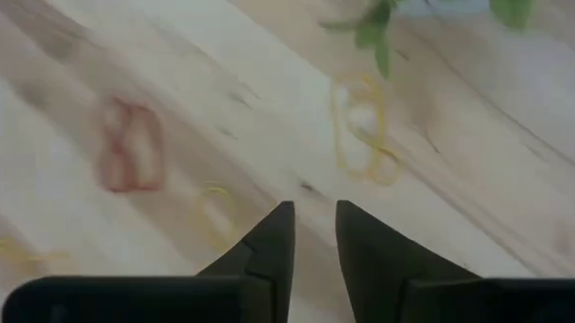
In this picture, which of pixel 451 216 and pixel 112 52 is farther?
pixel 112 52

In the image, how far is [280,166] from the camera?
0.777 ft

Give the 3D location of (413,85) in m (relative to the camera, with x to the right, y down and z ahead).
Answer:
(0.090, -0.055, 0.226)

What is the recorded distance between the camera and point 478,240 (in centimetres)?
21.5

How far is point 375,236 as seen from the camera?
7.8cm

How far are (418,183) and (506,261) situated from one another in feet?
0.25

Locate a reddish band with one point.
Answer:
(129, 144)

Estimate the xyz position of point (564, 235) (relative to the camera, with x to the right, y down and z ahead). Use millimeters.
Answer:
(182, 49, 207)

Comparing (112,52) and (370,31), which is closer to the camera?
(370,31)

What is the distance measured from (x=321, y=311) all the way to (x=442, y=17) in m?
0.23

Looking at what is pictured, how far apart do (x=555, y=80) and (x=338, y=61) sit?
0.15 metres

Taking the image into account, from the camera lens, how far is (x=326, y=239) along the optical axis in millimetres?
229

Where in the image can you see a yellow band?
(364, 125)

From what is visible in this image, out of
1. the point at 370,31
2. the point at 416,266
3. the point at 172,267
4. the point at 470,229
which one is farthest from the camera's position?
the point at 172,267

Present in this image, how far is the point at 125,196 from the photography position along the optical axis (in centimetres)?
25.4

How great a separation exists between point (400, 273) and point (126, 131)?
0.831 feet

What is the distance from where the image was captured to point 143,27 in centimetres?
26.0

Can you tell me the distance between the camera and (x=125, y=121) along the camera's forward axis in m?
0.26

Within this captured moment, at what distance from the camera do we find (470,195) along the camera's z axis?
0.711ft
